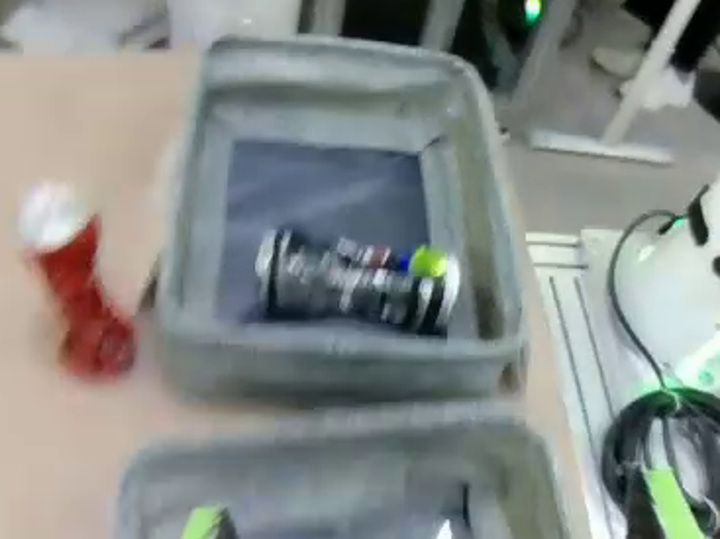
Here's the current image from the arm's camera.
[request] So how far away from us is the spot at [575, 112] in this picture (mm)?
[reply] about 2099mm
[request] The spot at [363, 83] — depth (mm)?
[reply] about 574mm
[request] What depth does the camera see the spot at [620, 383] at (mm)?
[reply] about 663mm
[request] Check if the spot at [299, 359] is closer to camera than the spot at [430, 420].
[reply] no
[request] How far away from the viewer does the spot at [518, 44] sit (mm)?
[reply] about 1916mm
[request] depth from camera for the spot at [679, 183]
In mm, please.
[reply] about 1996mm
